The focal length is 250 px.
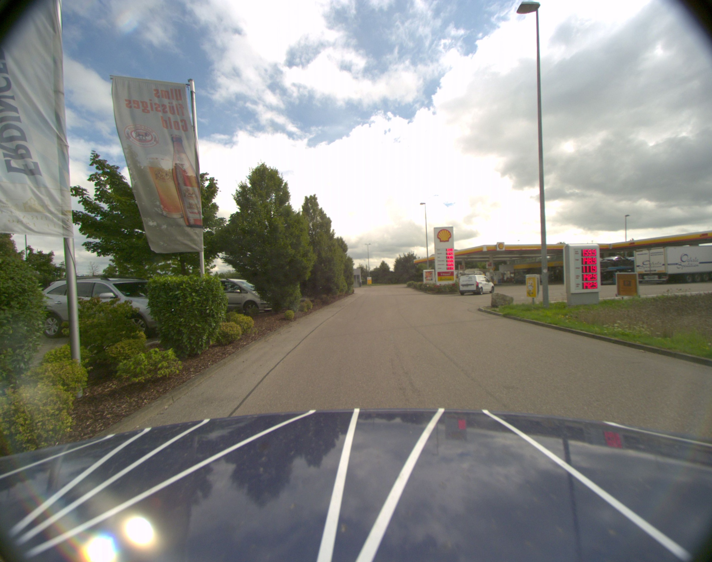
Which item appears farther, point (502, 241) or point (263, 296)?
point (502, 241)

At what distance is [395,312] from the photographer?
39.7ft

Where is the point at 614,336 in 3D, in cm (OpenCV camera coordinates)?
(616, 127, 600)

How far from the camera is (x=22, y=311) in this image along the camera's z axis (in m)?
2.78

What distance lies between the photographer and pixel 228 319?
8154 mm

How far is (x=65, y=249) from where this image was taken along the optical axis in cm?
338

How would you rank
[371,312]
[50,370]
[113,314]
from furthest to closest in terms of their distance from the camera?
[371,312] → [113,314] → [50,370]

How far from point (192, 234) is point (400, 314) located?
8330 millimetres

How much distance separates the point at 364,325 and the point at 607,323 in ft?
23.9

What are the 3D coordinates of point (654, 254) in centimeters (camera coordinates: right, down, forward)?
(3228, -314, 2717)

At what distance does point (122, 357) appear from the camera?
396 cm

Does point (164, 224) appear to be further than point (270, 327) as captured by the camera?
No

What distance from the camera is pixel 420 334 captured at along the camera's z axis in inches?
290

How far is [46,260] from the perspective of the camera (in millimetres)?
27177

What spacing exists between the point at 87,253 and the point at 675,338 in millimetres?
17400

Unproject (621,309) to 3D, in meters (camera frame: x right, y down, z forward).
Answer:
(8.77, 0.86, 8.30)

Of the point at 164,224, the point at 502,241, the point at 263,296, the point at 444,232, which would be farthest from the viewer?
the point at 502,241

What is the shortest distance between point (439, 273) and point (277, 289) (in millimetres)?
21486

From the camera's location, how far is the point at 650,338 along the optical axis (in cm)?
620

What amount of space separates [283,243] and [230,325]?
10.5 ft

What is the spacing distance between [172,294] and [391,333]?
5.49m

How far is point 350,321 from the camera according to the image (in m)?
10.4

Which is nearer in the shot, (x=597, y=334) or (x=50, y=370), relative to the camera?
(x=50, y=370)
